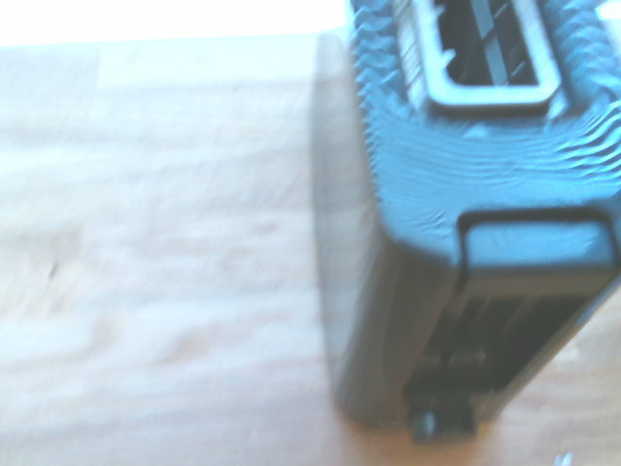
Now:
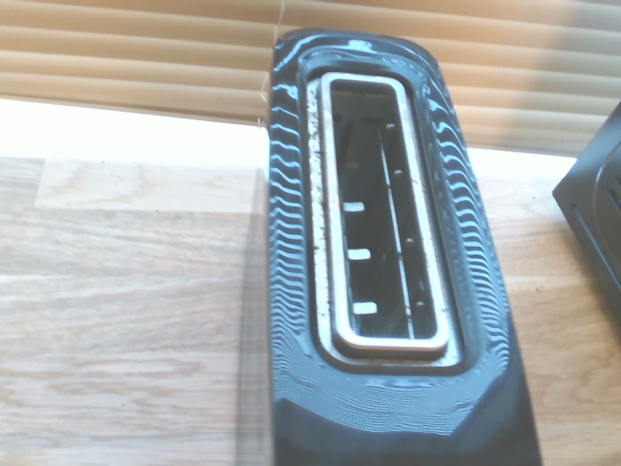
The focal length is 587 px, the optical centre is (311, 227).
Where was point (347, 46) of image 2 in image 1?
out of view
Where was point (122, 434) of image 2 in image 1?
[207, 291]
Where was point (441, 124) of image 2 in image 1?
out of view
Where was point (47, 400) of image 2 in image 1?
[130, 265]
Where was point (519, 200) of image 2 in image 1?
hidden
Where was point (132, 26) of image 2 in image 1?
out of view
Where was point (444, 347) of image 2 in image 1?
[548, 101]
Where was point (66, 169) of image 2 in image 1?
[121, 53]
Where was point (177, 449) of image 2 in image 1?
[262, 303]
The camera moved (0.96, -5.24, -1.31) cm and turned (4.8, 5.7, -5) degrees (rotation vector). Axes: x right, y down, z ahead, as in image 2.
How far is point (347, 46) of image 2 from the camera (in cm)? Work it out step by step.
In image 1: out of view, so can't triangulate
Estimated depth ≈ 26.1 cm
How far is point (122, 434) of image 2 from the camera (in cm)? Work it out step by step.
In image 1: (207, 291)
Lens distortion: small
Corrected for the turn = (207, 291) rotated by (-4.8, -5.7, 5) degrees = (136, 331)
Disparity in y = 331 - 434 = -103 px
Pixels from centre = 331 - 227 = 104 px
Depth = (focal length * move down - pixels from centre * move ahead) / disparity = (587 * (-5.24) - 104 * (-1.31)) / (-103) = (-3075.88 - (-136.24)) / (-103) = -2939.64 / (-103) = 28.5 cm
